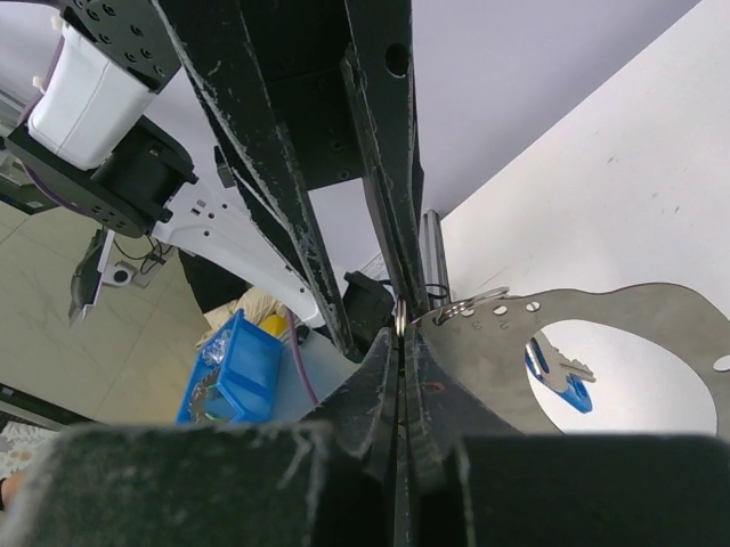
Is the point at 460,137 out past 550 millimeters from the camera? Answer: Yep
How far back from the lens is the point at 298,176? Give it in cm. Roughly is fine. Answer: 15 centimeters
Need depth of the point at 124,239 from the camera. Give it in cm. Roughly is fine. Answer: 95 centimeters
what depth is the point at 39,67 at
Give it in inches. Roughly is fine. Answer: 28 inches
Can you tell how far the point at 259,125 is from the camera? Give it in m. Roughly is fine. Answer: 0.14 meters
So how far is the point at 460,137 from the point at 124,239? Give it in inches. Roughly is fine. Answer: 25 inches
